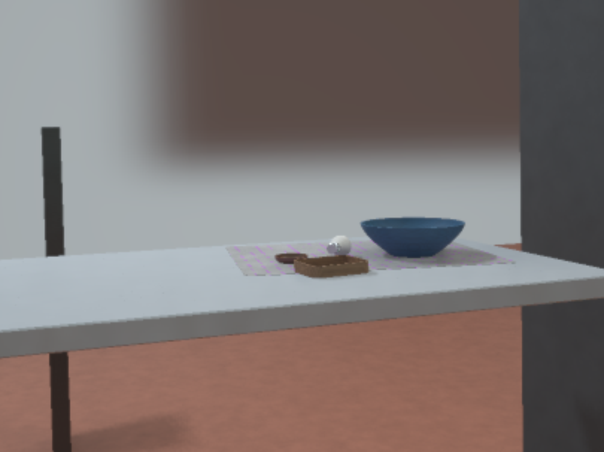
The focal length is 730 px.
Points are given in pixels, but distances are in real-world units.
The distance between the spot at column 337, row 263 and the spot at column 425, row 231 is 142 mm.
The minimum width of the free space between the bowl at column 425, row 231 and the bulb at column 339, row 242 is 28 mm.
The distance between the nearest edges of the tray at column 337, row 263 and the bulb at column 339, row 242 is 53 mm.
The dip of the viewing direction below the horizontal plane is 6 deg.
